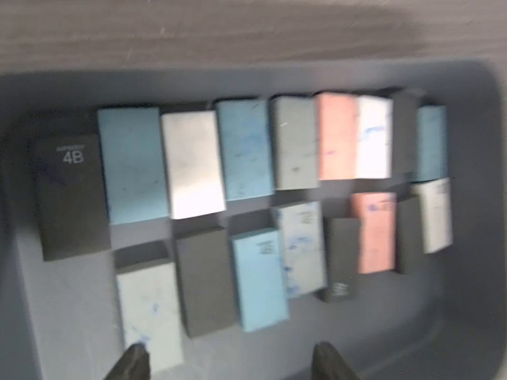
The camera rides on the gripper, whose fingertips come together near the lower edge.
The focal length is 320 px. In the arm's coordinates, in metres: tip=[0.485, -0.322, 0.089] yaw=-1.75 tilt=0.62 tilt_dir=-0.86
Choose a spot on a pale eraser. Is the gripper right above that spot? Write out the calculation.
Pale eraser: at (150, 309)
Spot straight below the gripper: (173, 300)
Offset right in the image ~ -0.010 m
Offset up in the image ~ -0.003 m
Image right, in the arm's axes = (cos(yaw), sin(yaw)) = (cos(-1.75), sin(-1.75)) = (-0.178, -0.984)
Image up, in the arm's axes = (-sin(yaw), cos(yaw)) = (0.984, -0.178)
Move = offset right * image right + offset up * image up = -0.010 * (-0.178, -0.984) + (-0.003) * (0.984, -0.178) = (-0.001, 0.010) m
Goal = tip + move = (0.485, -0.322) + (-0.001, 0.010) = (0.484, -0.312) m
Distance to move = sqrt((-0.001)**2 + 0.010**2) = 0.010 m
Lined up (within 0.02 m)? 0.010 < 0.02, so yes
